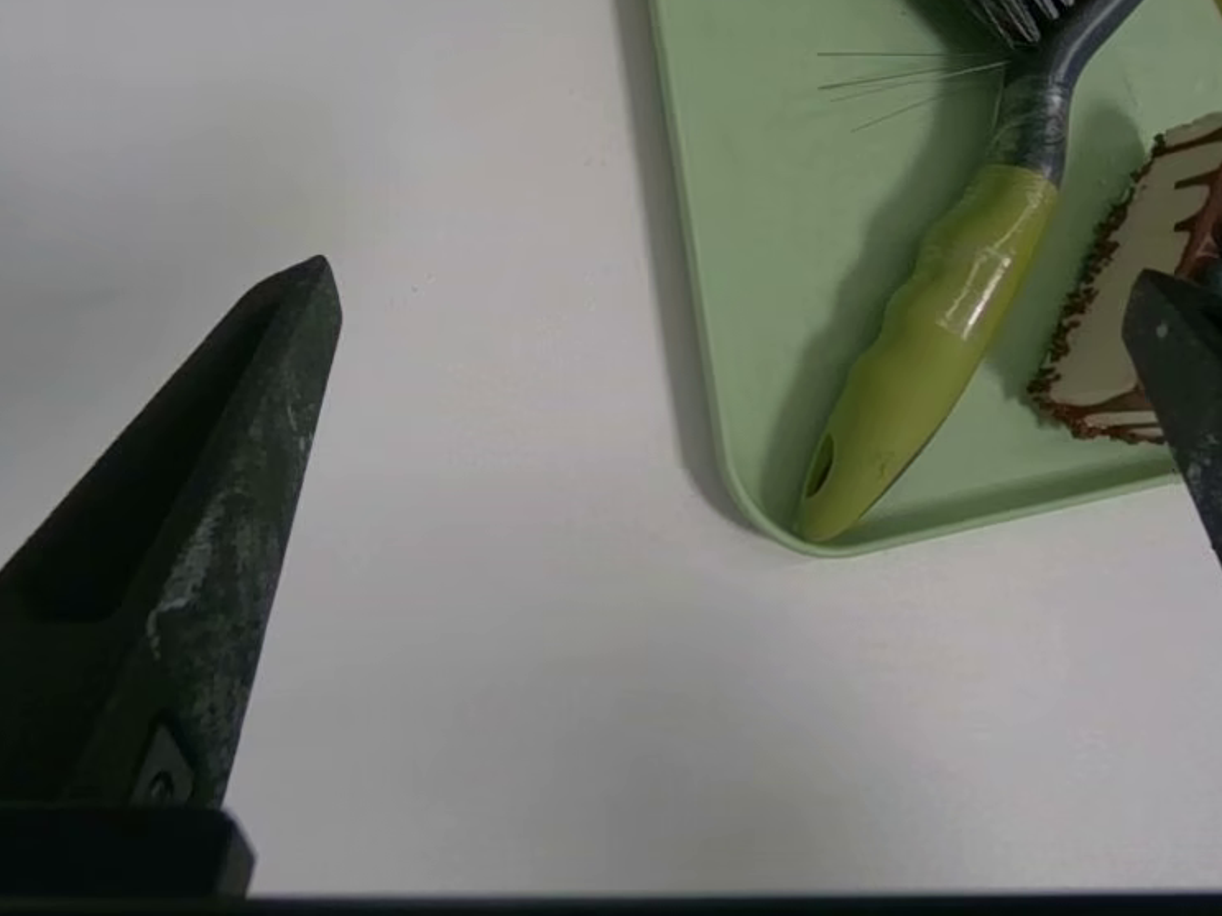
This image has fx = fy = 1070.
[request] If the robot turns its camera a little to the right, does the green handle move toward the middle of the view?
[reply] yes
[request] If only the left half of the picture were blacked out, would the green handle be mostly blacked out too?
[reply] no
